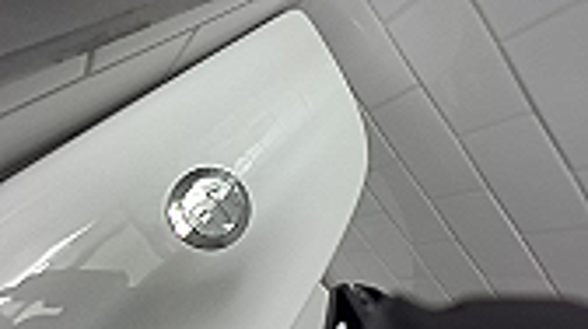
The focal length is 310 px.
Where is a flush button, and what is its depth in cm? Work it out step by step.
Location: (208, 208)
Edges: (166, 208), (250, 208)
Size in pixels = 250 - 166 = 84 px
Actual size ~ 5.9 cm
Distance = focal length * actual size / size in pixels = 310 * 5.9 / 84 = 21.8 cm
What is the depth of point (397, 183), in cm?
44.4
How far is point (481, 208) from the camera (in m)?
0.393
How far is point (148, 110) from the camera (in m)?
0.218
